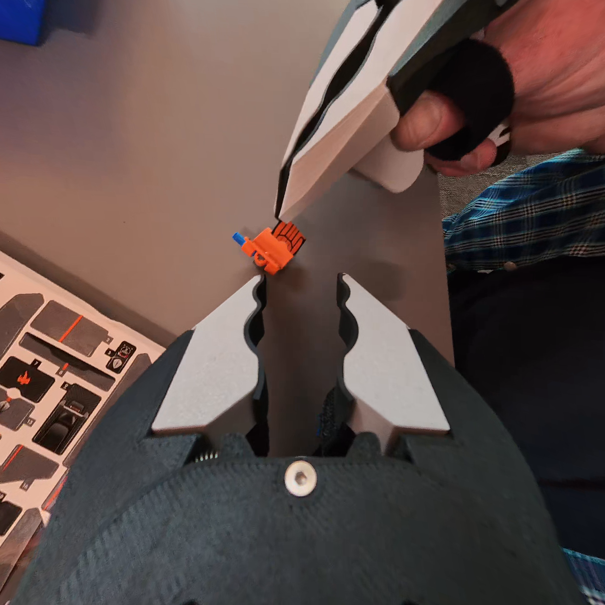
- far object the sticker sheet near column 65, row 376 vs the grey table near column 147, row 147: grey table
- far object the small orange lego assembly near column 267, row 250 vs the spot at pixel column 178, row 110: spot at pixel column 178, row 110
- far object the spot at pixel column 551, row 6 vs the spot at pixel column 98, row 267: spot at pixel column 98, row 267
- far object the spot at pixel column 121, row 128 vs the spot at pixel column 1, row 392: spot at pixel column 121, row 128
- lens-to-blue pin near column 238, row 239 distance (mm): 141
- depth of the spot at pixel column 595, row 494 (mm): 124
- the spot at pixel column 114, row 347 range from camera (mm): 133
